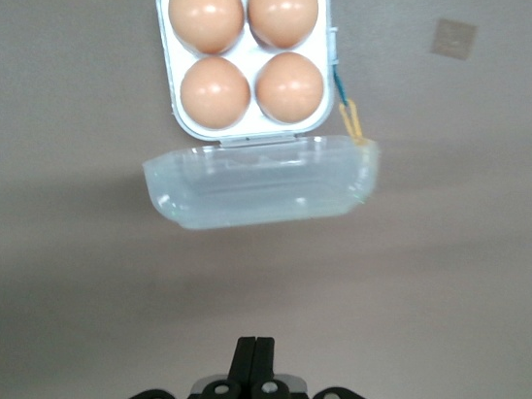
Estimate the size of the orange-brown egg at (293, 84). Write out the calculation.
Physical span: about 3.9 cm
Edges: (265, 113), (314, 64)
Apparent span = sqrt((314 - 265)^2 + (113 - 64)^2) = 69 px
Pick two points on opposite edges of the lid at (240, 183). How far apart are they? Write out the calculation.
Physical span: about 9.4 cm
Edges: (150, 192), (376, 171)
Apparent span = sqrt((376 - 150)^2 + (192 - 171)^2) = 227 px
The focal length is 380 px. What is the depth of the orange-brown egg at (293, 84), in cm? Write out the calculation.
Depth = focal length * physical span / apparent span = 380 * 3.9 / 69 = 21.5 cm
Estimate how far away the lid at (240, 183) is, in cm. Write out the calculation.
Depth = focal length * physical span / apparent span = 380 * 9.4 / 227 = 15.7 cm
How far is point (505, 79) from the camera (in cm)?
27.9
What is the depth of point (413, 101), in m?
0.279
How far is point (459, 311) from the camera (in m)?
0.337
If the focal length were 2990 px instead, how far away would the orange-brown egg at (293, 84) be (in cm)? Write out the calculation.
Depth = focal length * physical span / apparent span = 2990 * 3.9 / 69 = 169.0 cm
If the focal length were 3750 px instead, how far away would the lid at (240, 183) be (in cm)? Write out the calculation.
Depth = focal length * physical span / apparent span = 3750 * 9.4 / 227 = 155.3 cm
